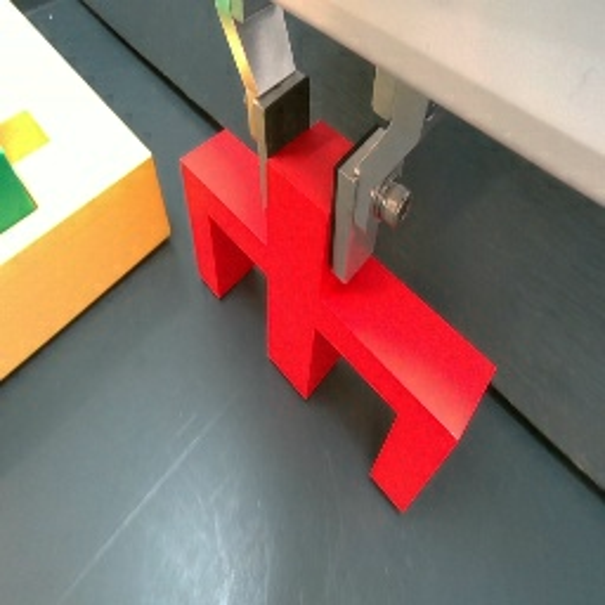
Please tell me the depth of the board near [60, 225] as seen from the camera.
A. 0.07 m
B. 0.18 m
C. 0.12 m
B

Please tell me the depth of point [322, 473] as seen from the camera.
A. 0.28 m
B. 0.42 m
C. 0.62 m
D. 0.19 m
D

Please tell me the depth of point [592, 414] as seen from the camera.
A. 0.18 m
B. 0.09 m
A

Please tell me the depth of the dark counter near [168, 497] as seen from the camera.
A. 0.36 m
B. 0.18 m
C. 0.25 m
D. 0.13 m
B

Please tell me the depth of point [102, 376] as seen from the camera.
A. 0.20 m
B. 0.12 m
A

